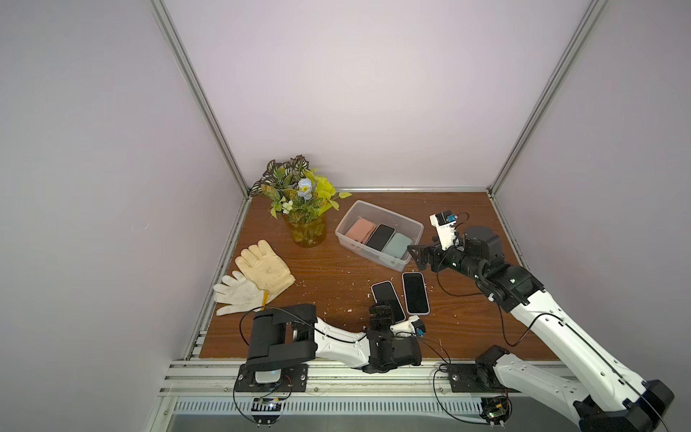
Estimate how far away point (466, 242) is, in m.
0.542
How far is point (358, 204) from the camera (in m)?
1.074
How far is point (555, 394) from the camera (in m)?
0.493
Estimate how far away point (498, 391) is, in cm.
72.5
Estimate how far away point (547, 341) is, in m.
0.457
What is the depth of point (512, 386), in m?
0.595
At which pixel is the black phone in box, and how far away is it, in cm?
(379, 239), 104.6 cm
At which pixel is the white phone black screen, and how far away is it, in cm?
(414, 285), 91.8 cm
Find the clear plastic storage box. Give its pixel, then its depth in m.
(384, 237), 1.048 m
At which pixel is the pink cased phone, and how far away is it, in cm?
(361, 231), 106.6 cm
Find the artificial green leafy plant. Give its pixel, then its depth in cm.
(299, 193), 87.1 cm
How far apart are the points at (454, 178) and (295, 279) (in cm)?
83.3
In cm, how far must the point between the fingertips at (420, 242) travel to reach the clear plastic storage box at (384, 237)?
32.5
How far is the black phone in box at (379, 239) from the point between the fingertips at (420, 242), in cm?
32.9
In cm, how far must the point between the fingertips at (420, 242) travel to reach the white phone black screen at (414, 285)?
25.6
